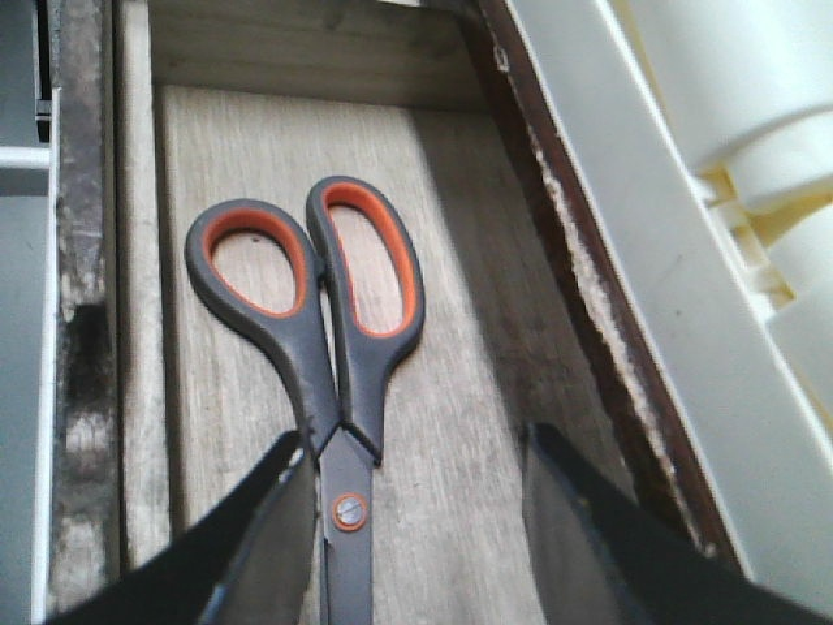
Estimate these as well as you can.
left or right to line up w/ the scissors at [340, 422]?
left
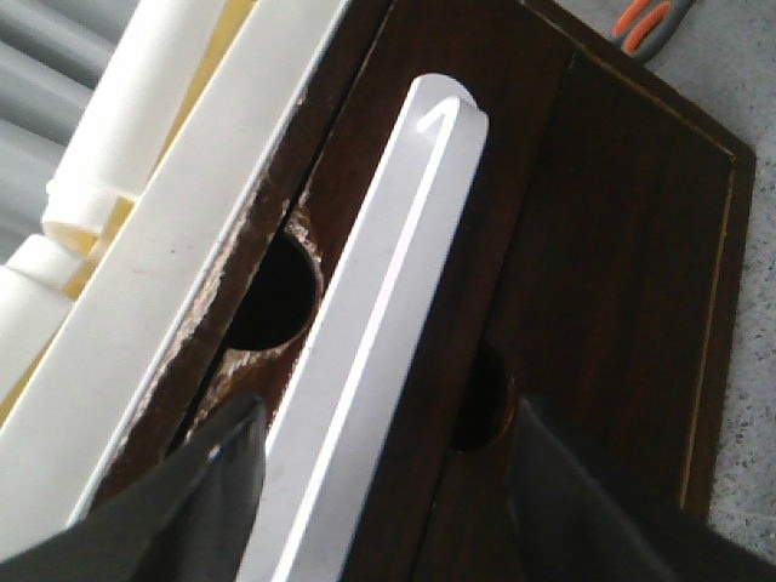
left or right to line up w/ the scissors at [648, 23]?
right
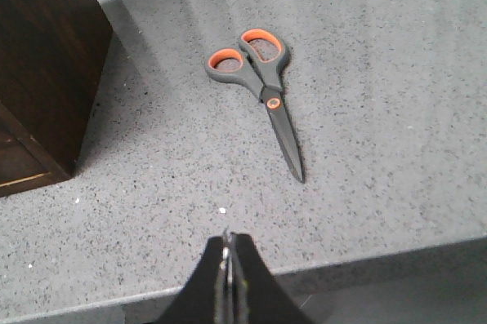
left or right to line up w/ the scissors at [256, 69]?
right
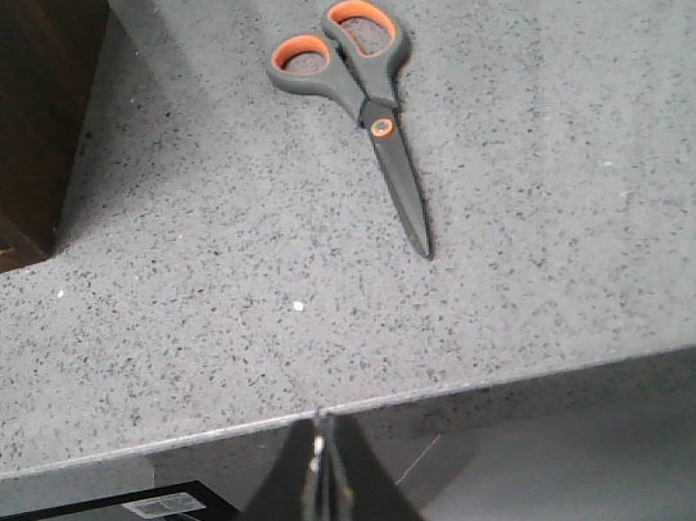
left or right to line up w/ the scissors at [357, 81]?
right
